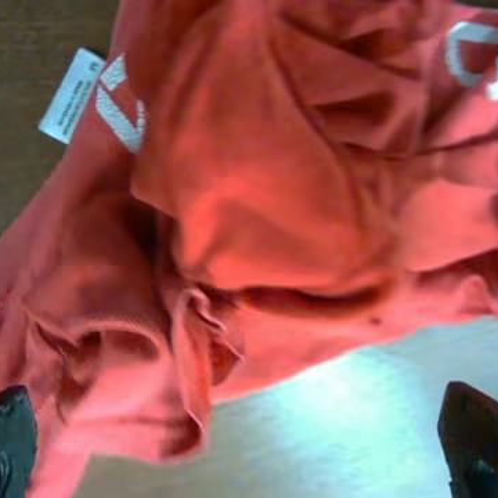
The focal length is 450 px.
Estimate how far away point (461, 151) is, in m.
0.190
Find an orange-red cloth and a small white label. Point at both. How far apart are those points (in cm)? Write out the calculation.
Orange-red cloth: at (400, 173), depth ~ 16.8 cm
Small white label: at (60, 122), depth ~ 16.6 cm
Offset across the image ~ 12.8 cm
Depth offset = 16.8 - 16.6 = 0.2 cm
Distance = sqrt(offset across the image**2 + depth offset**2) = sqrt(12.8**2 + 0.2**2) = 12.8 cm
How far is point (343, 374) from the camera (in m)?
0.255
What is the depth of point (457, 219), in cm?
19.3
